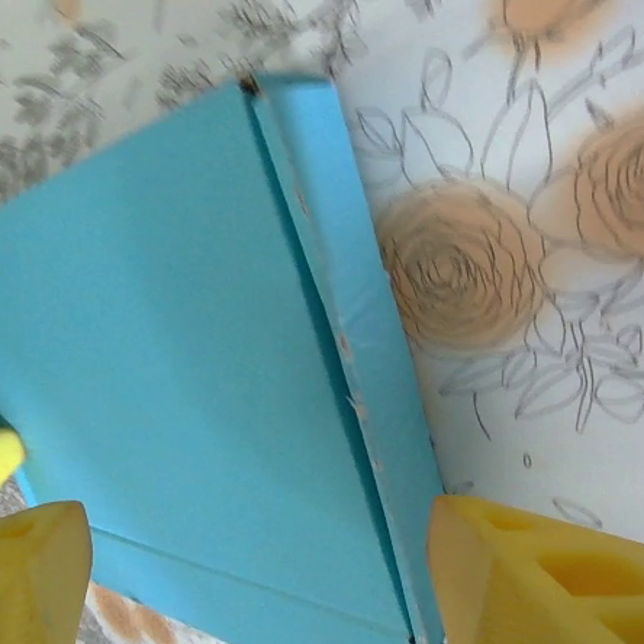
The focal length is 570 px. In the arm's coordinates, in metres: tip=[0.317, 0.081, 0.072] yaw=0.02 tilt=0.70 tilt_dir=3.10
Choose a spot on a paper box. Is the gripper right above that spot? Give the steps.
Paper box: at (176, 316)
Where the gripper would land: (377, 418)
Error right in the picture ≈ -0.055 m
Error up in the picture ≈ 0.011 m
Picture right, in the arm's axes = (cos(yaw), sin(yaw)) = (cos(0.02), sin(0.02)) = (1.000, 0.020)
Picture up, in the arm's axes = (-sin(yaw), cos(yaw)) = (-0.020, 1.000)
Move = error right * picture right + error up * picture up = -0.055 * (1.000, 0.020) + 0.011 * (-0.020, 1.000) = (-0.055, 0.010) m
Target = tip + move = (0.317, 0.081) + (-0.055, 0.010) = (0.262, 0.091) m
Distance to move = sqrt((-0.055)^2 + 0.010^2) = 0.056 m
Lined up (within 0.02 m)? 0.056 >= 0.02, so no
